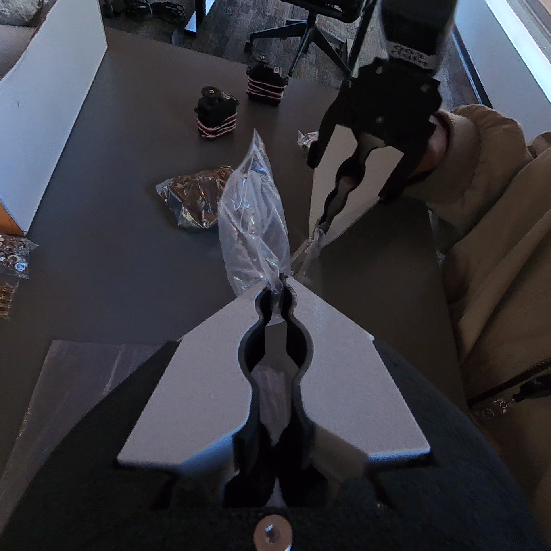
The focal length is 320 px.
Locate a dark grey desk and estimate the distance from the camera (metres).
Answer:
(128,292), 0.270 metres

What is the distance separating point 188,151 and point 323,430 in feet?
1.236

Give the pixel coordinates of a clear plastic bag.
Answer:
(255, 225)

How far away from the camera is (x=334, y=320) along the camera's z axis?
10.4 centimetres

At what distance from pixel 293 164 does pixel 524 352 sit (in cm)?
30.9

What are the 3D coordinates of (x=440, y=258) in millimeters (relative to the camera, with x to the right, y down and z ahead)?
(201, -17, 396)

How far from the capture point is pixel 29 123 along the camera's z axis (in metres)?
0.292

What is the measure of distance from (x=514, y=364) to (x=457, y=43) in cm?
377.6

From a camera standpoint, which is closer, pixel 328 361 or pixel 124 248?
pixel 328 361

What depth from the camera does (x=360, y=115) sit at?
29.2cm

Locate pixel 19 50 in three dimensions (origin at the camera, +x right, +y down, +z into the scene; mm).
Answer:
(-231, -200, 324)

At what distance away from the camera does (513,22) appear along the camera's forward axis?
251.5 cm

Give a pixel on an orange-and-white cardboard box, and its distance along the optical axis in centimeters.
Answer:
[32,108], 29.7 centimeters

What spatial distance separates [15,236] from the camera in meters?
0.267

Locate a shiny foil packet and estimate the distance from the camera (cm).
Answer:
[193,196], 30.4 cm

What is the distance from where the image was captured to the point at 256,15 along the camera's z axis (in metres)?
2.552

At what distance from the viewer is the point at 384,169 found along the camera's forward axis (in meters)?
0.285

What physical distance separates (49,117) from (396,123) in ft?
1.031

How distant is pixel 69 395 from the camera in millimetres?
216

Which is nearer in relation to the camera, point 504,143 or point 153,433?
point 153,433

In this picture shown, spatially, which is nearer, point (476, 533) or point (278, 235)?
point (476, 533)

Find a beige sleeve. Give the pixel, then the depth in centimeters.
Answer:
(480,158), 35.3 centimeters
